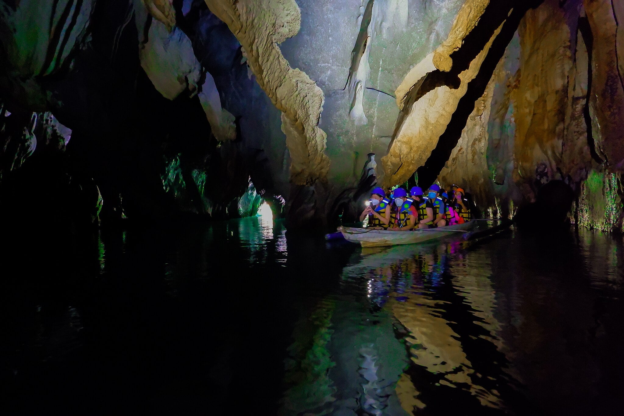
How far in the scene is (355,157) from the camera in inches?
485

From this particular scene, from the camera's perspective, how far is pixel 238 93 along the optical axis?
13062mm

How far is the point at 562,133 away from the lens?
35.3ft

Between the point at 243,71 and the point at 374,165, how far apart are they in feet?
19.1

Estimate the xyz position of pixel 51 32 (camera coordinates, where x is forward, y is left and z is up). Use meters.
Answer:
(9.73, 6.98, 4.69)

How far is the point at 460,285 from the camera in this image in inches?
166

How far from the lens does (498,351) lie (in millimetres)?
2451

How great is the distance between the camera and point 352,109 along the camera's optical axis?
1073 centimetres

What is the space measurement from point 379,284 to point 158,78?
10920 mm

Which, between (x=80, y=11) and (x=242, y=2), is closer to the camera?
(x=242, y=2)

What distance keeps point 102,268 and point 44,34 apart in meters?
7.81

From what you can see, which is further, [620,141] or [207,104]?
[207,104]

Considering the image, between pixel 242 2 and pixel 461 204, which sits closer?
pixel 242 2

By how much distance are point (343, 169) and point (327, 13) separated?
5.14m

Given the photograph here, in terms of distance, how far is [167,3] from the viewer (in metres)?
9.97

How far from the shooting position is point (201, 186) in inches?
773

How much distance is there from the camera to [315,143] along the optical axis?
1136cm

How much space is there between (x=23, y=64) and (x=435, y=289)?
11866 millimetres

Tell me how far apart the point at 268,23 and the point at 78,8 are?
5.67 meters

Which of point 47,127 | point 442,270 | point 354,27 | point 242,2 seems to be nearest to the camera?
point 442,270

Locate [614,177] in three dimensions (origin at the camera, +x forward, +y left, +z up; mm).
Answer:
(8383, -6969, 695)

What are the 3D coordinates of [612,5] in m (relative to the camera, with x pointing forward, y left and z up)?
(7.54, -6.23, 4.19)

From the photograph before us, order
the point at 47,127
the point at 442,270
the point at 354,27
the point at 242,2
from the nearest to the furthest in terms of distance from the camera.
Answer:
the point at 442,270, the point at 242,2, the point at 354,27, the point at 47,127
